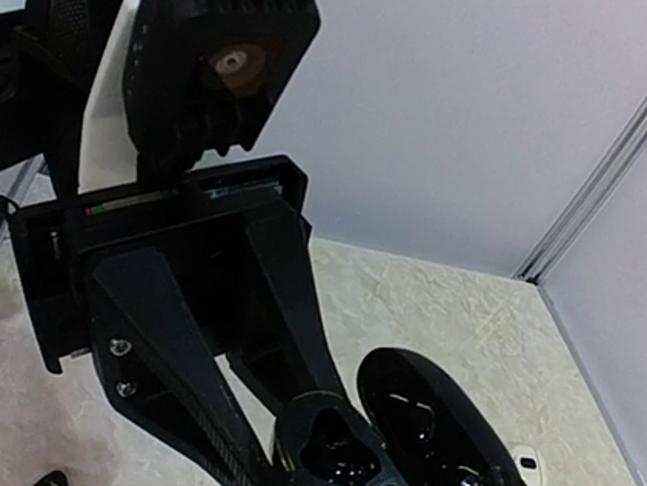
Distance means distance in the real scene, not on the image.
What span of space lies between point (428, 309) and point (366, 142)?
215mm

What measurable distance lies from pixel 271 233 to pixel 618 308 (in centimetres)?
64.4

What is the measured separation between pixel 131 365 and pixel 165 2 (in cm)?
10.3

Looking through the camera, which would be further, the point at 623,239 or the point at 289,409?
the point at 623,239

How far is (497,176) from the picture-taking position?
683mm

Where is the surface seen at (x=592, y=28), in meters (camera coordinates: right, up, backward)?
(0.323, 0.263, -0.543)

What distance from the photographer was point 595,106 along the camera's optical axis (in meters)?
0.623

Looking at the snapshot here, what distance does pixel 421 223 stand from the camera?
720 millimetres

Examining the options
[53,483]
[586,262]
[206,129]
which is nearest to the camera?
[206,129]

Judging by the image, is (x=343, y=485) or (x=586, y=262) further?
(x=586, y=262)

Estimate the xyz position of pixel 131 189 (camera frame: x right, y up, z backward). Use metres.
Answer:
(-0.061, 0.016, -0.157)

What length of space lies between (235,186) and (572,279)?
695 millimetres

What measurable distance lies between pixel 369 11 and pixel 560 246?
1.576 ft

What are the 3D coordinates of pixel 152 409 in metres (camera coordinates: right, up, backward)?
(-0.054, -0.051, -0.152)

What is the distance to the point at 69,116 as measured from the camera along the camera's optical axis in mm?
207

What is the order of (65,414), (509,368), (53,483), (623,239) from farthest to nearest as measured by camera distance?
(623,239)
(509,368)
(65,414)
(53,483)

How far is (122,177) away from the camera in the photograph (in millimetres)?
156

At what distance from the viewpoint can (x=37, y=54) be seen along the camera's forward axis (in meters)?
0.192

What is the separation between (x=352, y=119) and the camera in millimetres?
597

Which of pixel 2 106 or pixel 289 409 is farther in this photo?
pixel 2 106

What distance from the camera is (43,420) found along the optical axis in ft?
1.128

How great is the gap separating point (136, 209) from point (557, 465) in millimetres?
524

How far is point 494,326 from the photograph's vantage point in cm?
64.2
